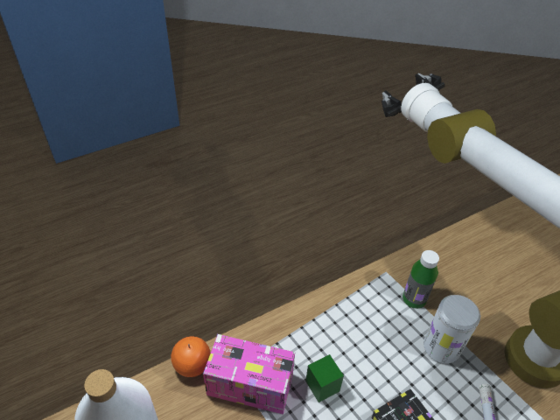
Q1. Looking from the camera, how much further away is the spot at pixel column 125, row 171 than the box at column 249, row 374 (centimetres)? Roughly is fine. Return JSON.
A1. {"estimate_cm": 133}

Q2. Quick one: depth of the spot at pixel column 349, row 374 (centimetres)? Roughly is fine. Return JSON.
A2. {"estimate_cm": 90}

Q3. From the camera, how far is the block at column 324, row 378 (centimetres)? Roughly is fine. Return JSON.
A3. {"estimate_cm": 84}

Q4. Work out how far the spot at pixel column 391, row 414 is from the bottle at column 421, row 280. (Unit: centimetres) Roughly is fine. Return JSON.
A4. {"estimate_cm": 24}

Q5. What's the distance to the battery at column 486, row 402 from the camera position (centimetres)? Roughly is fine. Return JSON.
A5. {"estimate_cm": 86}

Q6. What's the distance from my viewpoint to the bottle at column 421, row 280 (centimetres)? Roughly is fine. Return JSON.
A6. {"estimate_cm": 94}

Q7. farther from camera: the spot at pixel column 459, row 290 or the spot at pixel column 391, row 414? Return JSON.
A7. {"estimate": "spot at pixel column 459, row 290"}

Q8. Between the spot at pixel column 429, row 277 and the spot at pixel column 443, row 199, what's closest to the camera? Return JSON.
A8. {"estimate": "spot at pixel column 429, row 277"}

